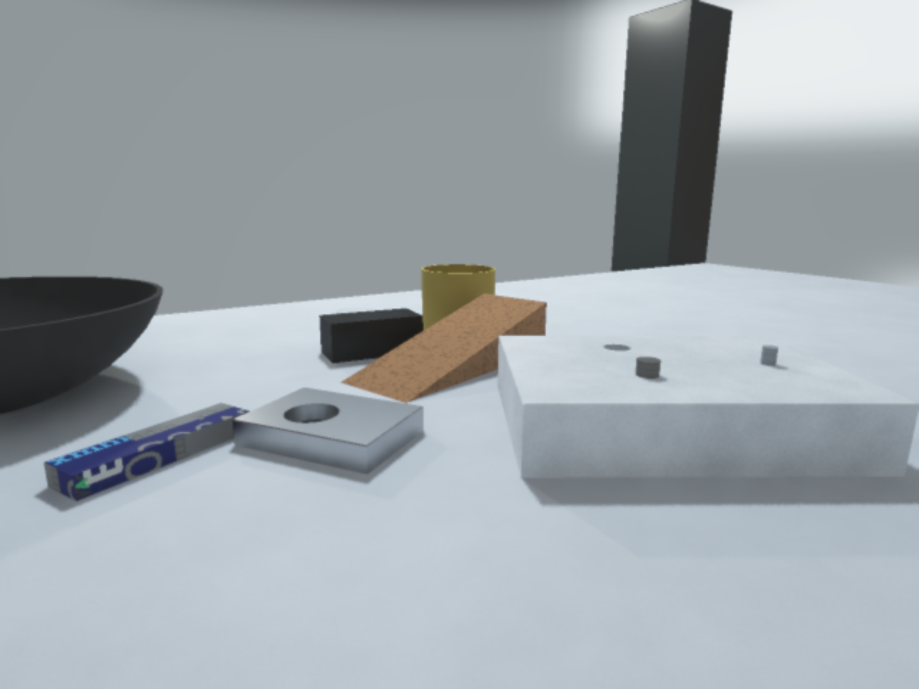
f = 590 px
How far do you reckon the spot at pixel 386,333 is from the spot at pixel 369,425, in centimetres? 14.5 cm
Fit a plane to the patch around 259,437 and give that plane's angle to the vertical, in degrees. 0 deg
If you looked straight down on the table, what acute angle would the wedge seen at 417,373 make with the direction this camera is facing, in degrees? 40 deg
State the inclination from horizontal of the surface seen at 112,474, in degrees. 90 deg
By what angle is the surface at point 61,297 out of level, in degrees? 59 deg
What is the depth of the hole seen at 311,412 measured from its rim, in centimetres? 0.8 cm
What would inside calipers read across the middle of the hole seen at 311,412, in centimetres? 2.3 cm
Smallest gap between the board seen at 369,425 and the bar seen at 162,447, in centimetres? 0.4 cm
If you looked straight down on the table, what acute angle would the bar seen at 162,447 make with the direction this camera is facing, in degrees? 32 deg
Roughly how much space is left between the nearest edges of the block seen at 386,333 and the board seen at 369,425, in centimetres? 8.0 cm
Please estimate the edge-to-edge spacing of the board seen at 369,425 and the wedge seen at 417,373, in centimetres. 2.8 cm
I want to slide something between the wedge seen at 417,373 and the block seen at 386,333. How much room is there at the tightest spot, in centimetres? 0.8 cm
